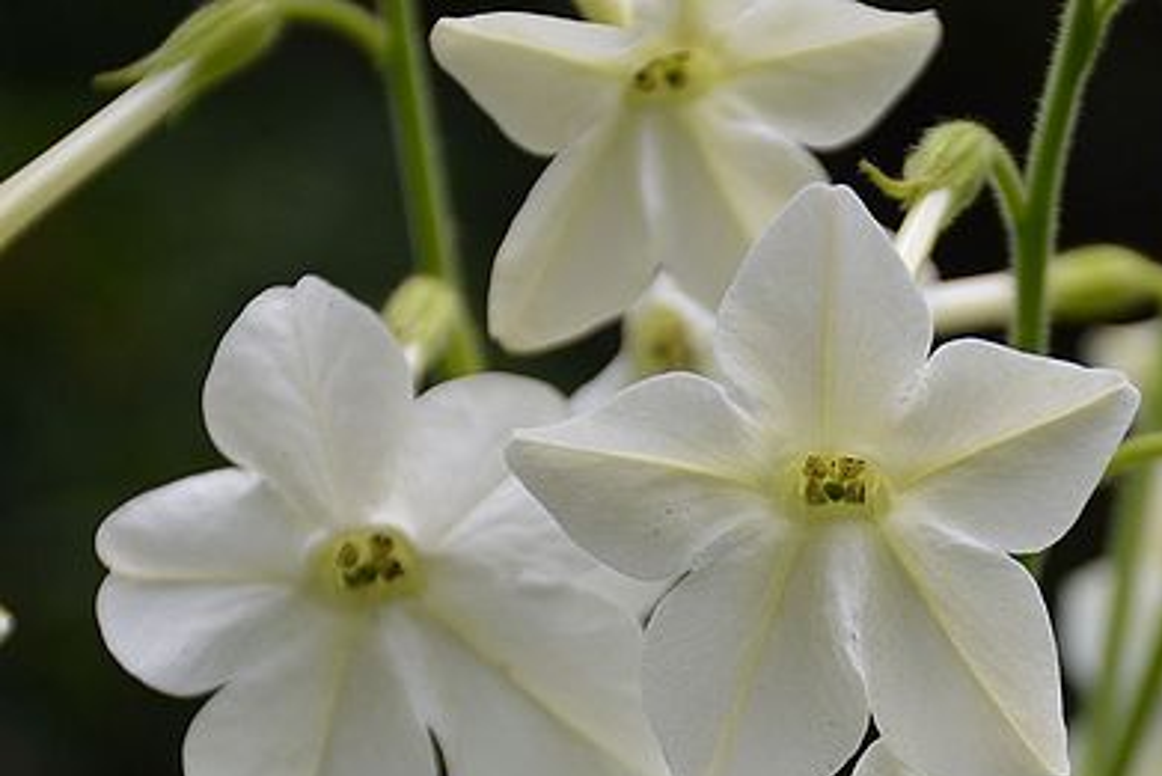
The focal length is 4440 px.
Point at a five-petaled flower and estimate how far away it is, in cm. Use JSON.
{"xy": [836, 527], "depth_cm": 37.0}
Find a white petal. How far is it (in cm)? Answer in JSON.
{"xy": [533, 691], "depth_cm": 39.1}
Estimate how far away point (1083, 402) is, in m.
0.35
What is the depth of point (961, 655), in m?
0.36
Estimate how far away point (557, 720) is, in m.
0.39
